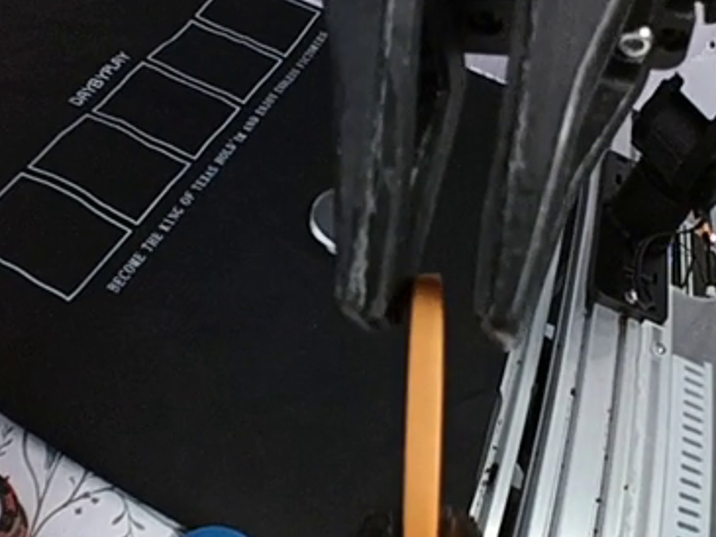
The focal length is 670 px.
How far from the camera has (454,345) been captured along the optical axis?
1.378 ft

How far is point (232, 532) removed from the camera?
0.301 metres

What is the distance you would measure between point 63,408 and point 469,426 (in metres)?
0.229

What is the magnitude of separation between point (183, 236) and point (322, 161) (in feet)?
0.427

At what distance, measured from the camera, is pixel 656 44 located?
0.410 ft

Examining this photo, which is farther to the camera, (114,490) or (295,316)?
(295,316)

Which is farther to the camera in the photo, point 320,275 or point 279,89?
point 279,89

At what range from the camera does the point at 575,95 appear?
0.079 meters

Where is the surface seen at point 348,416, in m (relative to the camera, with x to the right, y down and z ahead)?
(-0.006, 0.083, 0.370)

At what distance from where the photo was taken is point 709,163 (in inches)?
16.85

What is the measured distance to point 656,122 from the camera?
0.449 metres

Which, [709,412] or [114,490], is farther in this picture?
[709,412]

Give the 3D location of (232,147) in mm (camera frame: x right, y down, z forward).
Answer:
(-94, -88, 486)

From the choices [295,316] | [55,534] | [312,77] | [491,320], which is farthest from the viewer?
[312,77]

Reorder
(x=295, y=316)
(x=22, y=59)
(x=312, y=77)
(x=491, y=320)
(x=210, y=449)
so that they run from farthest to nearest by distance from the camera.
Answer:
(x=312, y=77) > (x=22, y=59) > (x=295, y=316) > (x=210, y=449) > (x=491, y=320)

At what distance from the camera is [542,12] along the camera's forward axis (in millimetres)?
79

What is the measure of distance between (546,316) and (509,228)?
40.3 cm

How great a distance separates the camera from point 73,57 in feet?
1.648

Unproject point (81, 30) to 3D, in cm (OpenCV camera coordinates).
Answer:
(-24.5, -20.1, 52.5)

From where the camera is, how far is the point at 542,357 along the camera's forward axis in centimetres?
43.9

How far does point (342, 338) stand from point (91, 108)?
26.2 centimetres

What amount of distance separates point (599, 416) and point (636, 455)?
37mm
